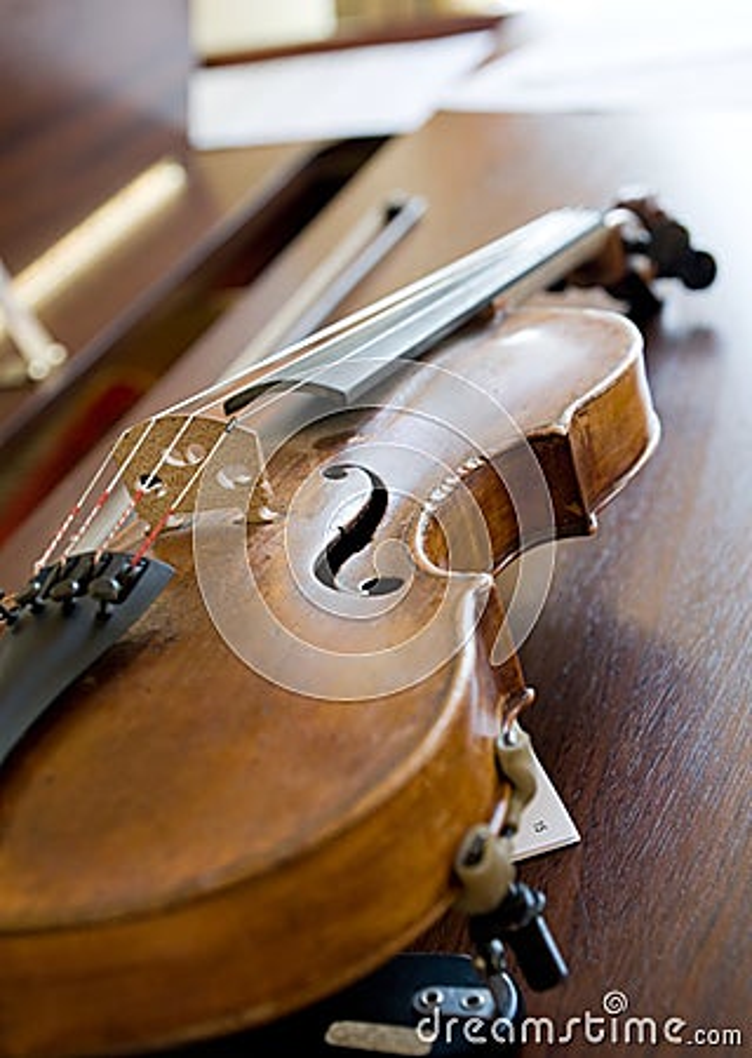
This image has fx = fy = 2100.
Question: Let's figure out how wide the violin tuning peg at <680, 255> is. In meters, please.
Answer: I'd put it at 0.02 meters.

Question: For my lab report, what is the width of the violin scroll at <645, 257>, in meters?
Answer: 0.05 meters wide.

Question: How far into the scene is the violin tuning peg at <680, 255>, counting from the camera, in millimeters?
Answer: It's 827 millimeters away.

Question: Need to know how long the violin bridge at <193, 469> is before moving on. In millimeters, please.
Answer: About 45 millimeters, I think.

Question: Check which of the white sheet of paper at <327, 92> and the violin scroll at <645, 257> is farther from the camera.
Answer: The more distant is the white sheet of paper.

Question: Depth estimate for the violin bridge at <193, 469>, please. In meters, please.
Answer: About 0.61 meters.

